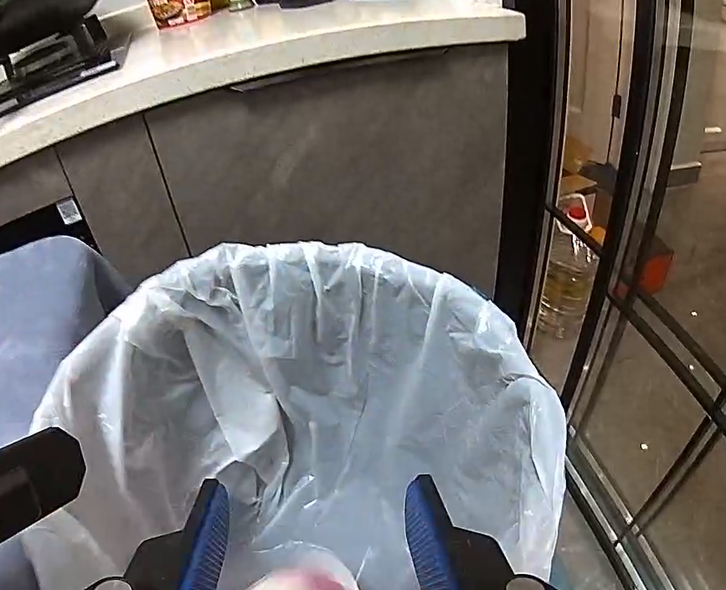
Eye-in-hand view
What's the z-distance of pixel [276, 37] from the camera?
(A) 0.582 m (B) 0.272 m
A
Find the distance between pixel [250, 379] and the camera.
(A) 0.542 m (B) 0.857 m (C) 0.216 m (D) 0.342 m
D
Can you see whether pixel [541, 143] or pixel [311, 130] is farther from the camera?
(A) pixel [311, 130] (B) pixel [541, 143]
B
